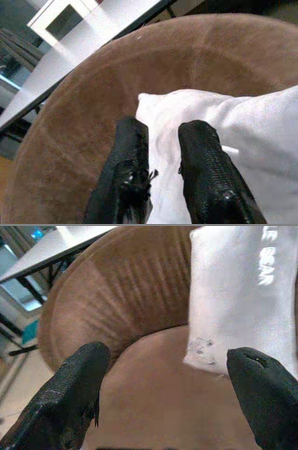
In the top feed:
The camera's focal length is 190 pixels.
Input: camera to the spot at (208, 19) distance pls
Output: ~29.4cm
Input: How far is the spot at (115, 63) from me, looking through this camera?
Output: ~39.4cm
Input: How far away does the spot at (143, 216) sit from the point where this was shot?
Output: ~6.5cm
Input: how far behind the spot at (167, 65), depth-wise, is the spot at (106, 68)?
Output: ~9.1cm
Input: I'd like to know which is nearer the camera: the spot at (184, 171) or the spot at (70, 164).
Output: the spot at (184, 171)
